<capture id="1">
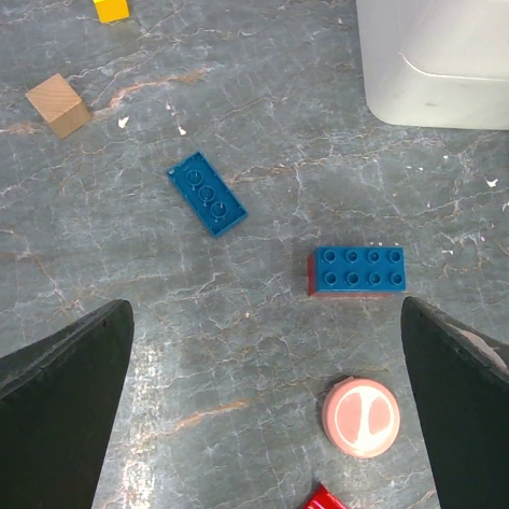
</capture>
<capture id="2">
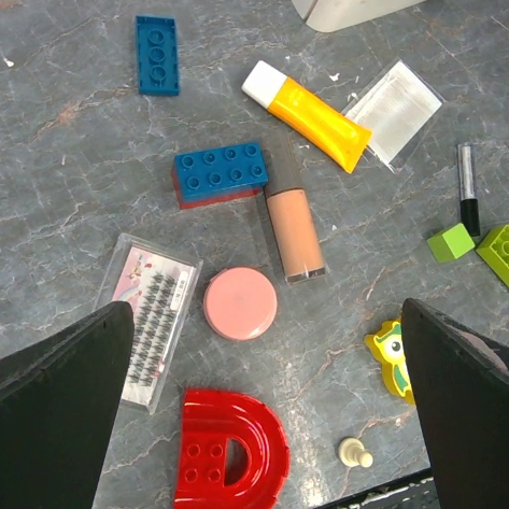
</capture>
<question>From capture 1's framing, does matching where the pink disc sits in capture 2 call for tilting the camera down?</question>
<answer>yes</answer>
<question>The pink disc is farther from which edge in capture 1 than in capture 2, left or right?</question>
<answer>left</answer>
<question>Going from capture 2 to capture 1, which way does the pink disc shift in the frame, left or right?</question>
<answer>right</answer>
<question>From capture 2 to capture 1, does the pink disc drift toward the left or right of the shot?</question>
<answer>right</answer>
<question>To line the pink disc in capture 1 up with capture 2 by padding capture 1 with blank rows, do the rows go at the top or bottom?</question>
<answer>bottom</answer>
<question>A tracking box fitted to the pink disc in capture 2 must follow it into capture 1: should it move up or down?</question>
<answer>down</answer>
